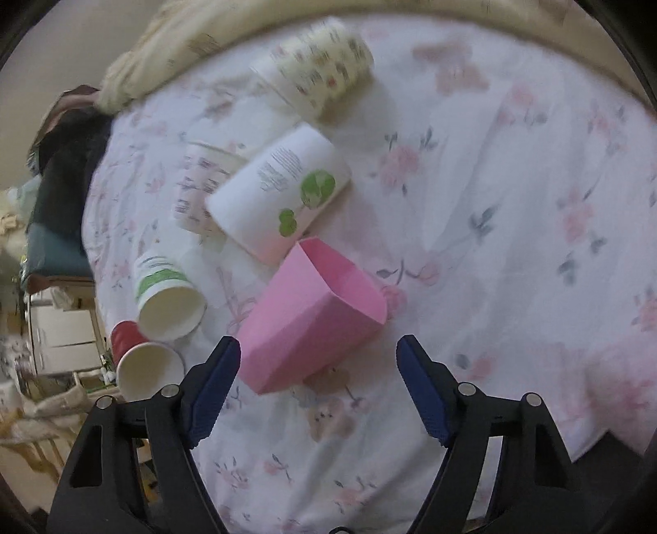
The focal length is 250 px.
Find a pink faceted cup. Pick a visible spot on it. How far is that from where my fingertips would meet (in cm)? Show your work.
Where the fingertips would meet: at (320, 343), depth ≈ 12.9 cm
Pink faceted cup: at (308, 325), depth ≈ 11.9 cm
Forward = object depth − fingertip depth = 11.9 − 12.9 = -1.0 cm
Right of the fingertips ≈ -0.6 cm
Down from the fingertips ≈ -1.2 cm
Straight-line distance = √(forward² + right² + down²) = √((-1.0)² + (-0.6)² + (-1.2)²) = 1.7 cm
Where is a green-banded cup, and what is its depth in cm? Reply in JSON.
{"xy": [164, 292], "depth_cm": 18.9}
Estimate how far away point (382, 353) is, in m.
0.15
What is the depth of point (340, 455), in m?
0.15
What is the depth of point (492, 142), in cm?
11.4
